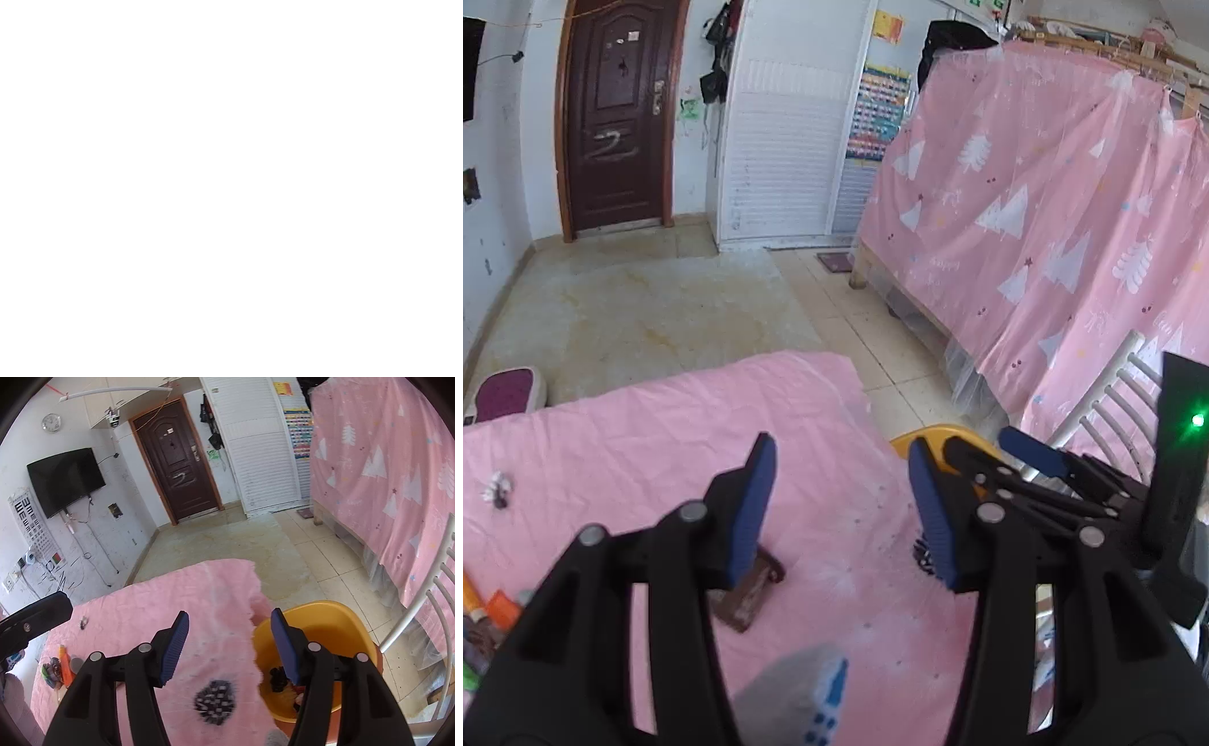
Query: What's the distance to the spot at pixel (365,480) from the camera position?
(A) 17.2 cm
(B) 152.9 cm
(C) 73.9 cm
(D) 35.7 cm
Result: C
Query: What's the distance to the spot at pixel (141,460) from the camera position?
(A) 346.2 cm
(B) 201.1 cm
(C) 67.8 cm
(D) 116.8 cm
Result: B
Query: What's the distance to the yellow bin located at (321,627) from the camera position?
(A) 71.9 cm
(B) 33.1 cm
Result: B
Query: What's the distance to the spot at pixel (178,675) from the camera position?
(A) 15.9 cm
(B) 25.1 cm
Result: A
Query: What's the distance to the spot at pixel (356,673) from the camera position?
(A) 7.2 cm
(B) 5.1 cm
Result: B
